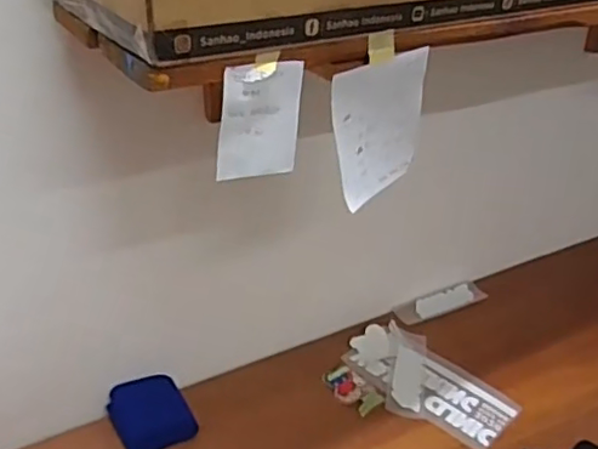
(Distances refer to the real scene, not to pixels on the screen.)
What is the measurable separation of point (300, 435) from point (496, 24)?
0.673 metres

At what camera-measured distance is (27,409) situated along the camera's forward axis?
105.0 cm

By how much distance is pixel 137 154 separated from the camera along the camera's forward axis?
1021 mm

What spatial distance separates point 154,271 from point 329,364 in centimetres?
35.6

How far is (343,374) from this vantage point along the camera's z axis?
1.200m

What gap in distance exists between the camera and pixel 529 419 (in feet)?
3.760

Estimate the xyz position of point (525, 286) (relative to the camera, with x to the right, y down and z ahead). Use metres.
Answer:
(0.470, 0.129, 1.463)

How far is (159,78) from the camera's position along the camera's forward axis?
549mm

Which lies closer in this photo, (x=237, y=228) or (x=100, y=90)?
(x=100, y=90)

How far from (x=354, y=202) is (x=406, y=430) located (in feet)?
1.796

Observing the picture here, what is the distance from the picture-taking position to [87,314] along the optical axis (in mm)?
1062

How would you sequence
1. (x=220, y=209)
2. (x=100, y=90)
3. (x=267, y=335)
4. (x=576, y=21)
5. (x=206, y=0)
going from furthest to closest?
(x=267, y=335) > (x=220, y=209) > (x=100, y=90) > (x=576, y=21) > (x=206, y=0)

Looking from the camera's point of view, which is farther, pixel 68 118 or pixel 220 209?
pixel 220 209

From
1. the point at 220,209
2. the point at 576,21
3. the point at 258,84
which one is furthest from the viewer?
the point at 220,209

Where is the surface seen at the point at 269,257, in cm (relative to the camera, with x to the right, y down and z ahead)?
(-5.1, 5.7, 119.6)

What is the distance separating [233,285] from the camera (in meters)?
1.167

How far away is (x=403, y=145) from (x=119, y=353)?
0.598m

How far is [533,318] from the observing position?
1383 mm

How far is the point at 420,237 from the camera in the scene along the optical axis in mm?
1344

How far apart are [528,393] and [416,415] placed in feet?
0.681

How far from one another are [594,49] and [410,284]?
567 millimetres

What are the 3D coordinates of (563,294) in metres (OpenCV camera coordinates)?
(0.545, 0.143, 1.457)

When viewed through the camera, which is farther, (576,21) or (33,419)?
(33,419)
